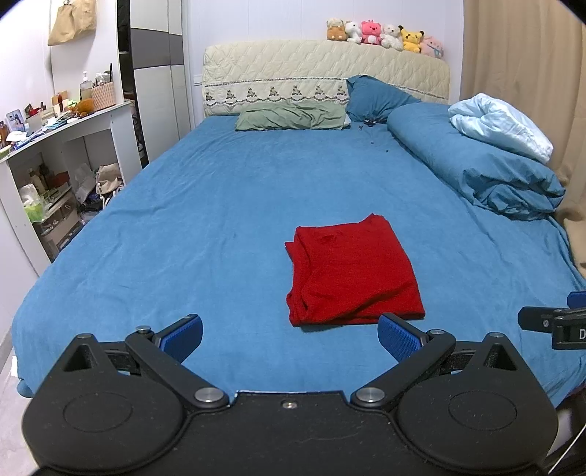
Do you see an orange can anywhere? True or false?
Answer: false
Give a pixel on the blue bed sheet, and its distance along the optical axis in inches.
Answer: (220, 205), 28.9 in
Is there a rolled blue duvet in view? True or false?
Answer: true
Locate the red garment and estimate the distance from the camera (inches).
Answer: (352, 273), 18.8 in
